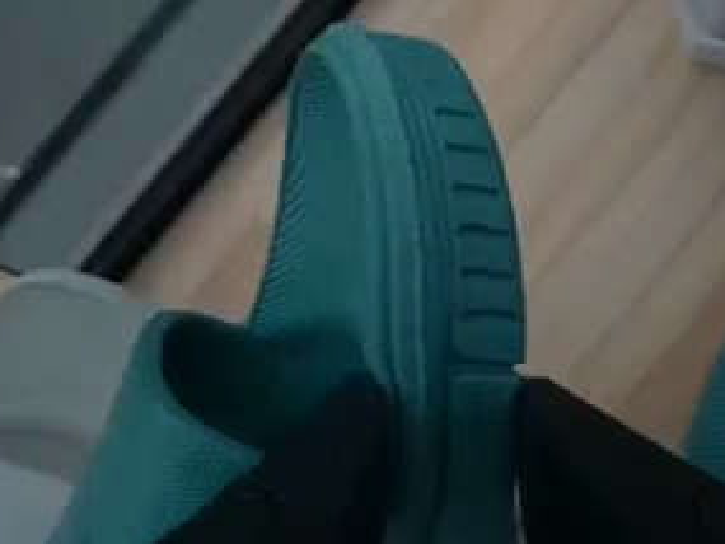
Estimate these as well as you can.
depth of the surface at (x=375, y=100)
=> That's 11.6 cm.
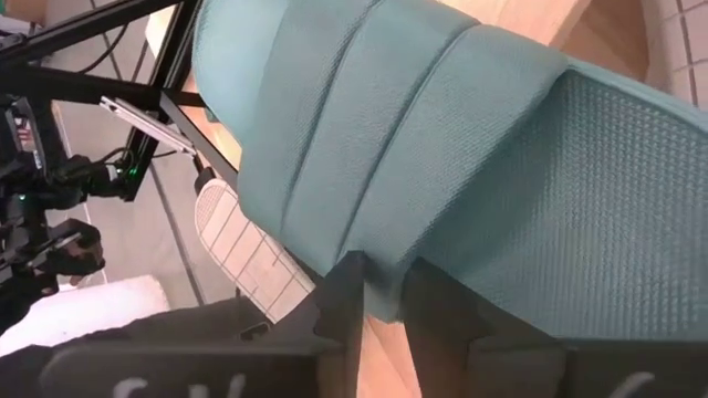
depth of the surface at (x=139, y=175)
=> That's 72.7 cm.
